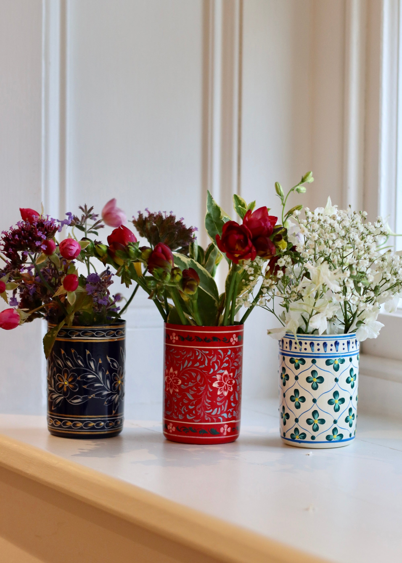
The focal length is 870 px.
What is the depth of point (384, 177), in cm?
94.5
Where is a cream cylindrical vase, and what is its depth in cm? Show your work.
Position in the image: (318, 390)
Endpoints: (316, 446), (320, 336)
Size in the image = √((320 − 316)² + (446 − 336)²) = 110 px
True size ≈ 9.9 cm
Depth = focal length × true size ÷ size in the image = 870 × 9.9 ÷ 110 = 78.3 cm
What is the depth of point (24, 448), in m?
0.770
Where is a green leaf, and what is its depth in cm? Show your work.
Position in the image: (214, 218)
Endpoints: (208, 190), (215, 243)
Size in the image = √((215 − 208)² + (243 − 190)²) = 53 px
True size ≈ 5.0 cm
Depth = focal length × true size ÷ size in the image = 870 × 5.0 ÷ 53 = 82.1 cm
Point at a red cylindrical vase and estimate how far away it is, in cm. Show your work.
Position in the image: (202, 383)
Endpoints: (200, 443), (205, 327)
Size in the image = √((205 − 200)² + (443 − 327)²) = 116 px
True size ≈ 10.6 cm
Depth = focal length × true size ÷ size in the image = 870 × 10.6 ÷ 116 = 79.5 cm
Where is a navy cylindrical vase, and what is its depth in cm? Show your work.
Position in the image: (86, 381)
Endpoints: (80, 437), (93, 326)
Size in the image = √((93 − 80)² + (437 − 326)²) = 112 px
True size ≈ 10.3 cm
Depth = focal length × true size ÷ size in the image = 870 × 10.3 ÷ 112 = 80.0 cm
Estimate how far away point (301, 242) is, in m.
0.771
